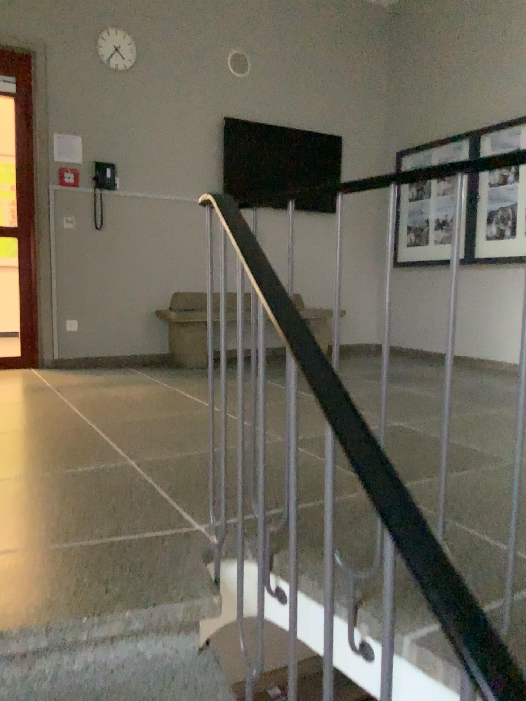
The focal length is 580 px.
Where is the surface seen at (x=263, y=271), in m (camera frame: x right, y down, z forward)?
(0.00, -0.13, 1.03)

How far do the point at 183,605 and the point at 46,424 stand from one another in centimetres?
170

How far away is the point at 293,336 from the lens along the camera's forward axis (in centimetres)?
90

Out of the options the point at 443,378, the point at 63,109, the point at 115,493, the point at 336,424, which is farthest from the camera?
the point at 63,109

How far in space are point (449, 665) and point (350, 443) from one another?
2.39 feet

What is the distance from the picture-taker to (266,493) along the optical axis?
1758 mm

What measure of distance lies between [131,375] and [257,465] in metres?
3.38

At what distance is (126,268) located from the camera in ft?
16.0

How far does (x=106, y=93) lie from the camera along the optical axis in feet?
15.3

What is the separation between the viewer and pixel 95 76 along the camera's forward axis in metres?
4.59

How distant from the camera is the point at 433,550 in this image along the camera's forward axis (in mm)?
611

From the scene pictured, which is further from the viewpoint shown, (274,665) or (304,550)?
(304,550)

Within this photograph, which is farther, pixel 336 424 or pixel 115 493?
pixel 115 493

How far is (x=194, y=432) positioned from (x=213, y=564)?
116 cm

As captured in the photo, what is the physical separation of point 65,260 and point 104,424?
2259 millimetres

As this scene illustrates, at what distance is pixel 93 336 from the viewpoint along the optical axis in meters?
4.79

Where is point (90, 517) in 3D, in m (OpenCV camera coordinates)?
(-0.50, 0.51, 1.70)

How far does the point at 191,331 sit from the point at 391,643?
3855mm

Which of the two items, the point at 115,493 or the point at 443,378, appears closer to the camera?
the point at 443,378

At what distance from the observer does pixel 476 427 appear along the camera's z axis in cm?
278

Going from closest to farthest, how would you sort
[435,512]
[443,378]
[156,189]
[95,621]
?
[443,378]
[95,621]
[435,512]
[156,189]

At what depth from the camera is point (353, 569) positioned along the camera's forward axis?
145 centimetres

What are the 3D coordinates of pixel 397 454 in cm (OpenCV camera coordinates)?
(57, 47, 244)
